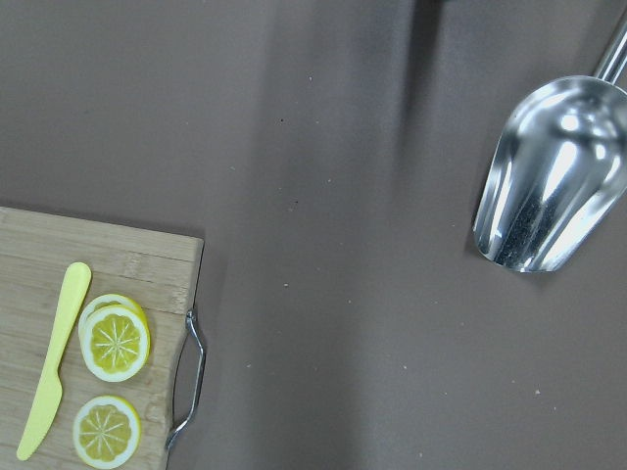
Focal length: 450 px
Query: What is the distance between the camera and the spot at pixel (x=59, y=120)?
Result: About 41.8 cm
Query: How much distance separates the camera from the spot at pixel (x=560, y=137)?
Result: About 33.4 cm
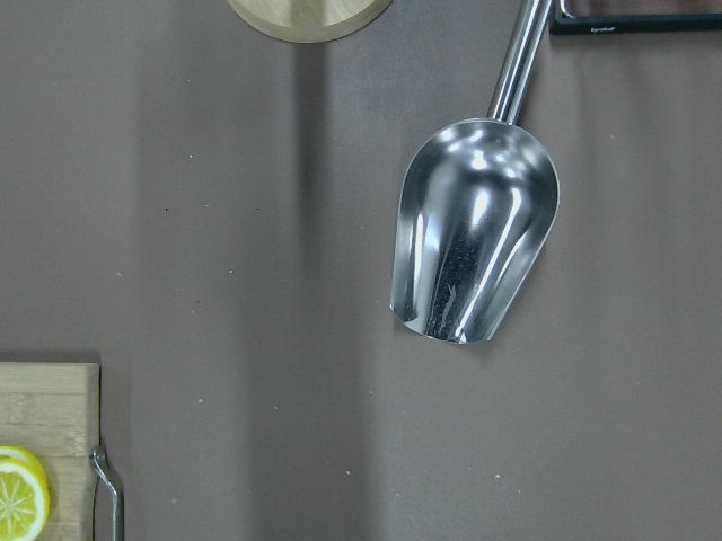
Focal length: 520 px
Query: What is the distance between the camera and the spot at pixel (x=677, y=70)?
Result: About 35.3 cm
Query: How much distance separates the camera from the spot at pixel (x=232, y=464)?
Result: About 37.1 cm
